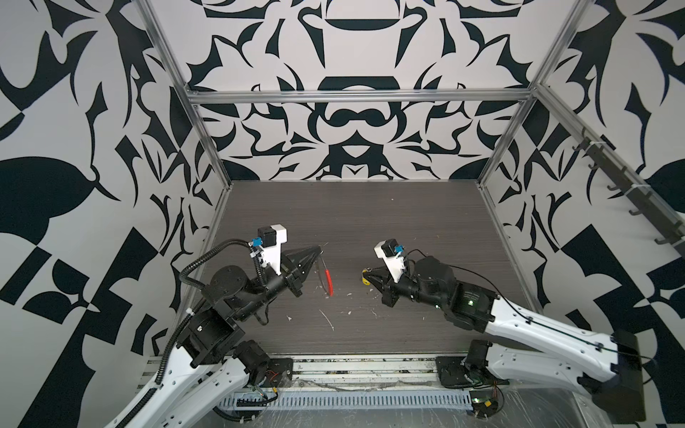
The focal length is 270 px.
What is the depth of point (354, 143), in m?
1.113
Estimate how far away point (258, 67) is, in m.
0.887
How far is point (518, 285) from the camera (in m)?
0.949
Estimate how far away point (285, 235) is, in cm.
51.2
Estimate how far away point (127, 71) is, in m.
0.700
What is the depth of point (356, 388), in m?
0.728
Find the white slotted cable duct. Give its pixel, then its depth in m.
(447, 399), 0.716 m
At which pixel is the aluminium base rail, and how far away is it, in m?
(313, 373), 0.763 m
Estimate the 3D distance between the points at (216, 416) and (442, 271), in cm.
67.6
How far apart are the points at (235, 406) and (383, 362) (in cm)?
41.2
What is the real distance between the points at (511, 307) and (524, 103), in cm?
79.8
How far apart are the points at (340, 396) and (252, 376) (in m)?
0.240
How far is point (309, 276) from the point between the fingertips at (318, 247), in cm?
6.4
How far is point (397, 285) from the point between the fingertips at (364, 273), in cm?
10.9
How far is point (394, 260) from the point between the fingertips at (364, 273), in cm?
12.4
